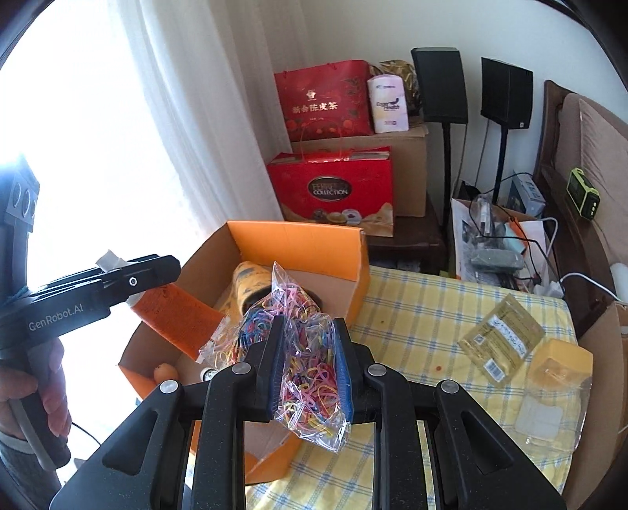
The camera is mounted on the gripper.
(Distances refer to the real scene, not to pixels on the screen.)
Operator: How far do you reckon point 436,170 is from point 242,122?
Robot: Roughly 29.6in
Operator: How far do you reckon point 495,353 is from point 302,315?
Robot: Roughly 10.4in
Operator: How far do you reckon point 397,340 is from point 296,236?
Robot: Roughly 7.8in
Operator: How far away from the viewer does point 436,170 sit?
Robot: Roughly 31.8in
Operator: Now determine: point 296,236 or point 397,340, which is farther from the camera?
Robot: Point 296,236
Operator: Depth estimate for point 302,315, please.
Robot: Roughly 5.1in
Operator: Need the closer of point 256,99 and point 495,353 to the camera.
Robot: Point 495,353
